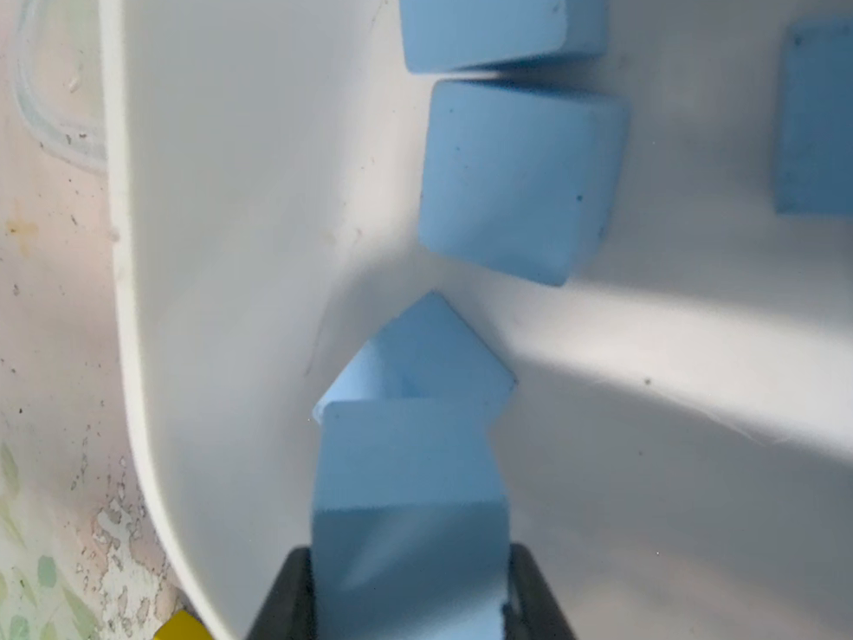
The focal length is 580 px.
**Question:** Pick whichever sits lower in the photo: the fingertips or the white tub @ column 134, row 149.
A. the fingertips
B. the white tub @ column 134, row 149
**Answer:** A

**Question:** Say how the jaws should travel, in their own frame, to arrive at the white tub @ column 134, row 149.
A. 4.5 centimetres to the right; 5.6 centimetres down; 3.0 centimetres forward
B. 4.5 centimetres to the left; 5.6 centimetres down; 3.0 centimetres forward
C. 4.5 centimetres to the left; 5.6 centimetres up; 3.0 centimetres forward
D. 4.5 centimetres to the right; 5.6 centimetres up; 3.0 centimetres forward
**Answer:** C

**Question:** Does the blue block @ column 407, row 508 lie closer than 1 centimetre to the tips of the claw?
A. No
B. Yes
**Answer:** A

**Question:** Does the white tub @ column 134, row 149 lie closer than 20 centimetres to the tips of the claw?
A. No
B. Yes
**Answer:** B

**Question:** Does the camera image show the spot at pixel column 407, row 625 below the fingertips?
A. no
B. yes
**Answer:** B

